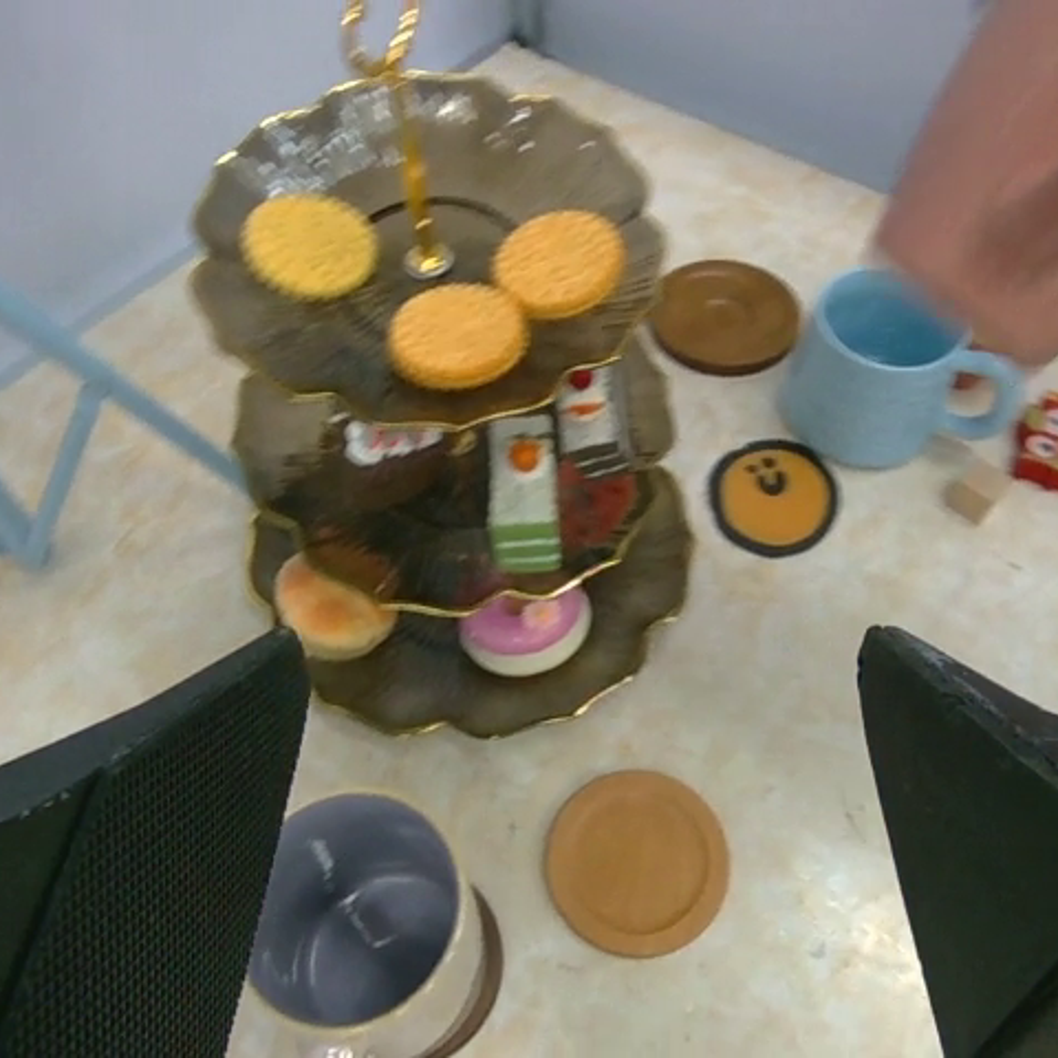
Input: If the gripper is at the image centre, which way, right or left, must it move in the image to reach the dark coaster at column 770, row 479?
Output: Right
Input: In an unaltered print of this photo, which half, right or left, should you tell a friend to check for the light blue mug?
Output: Right
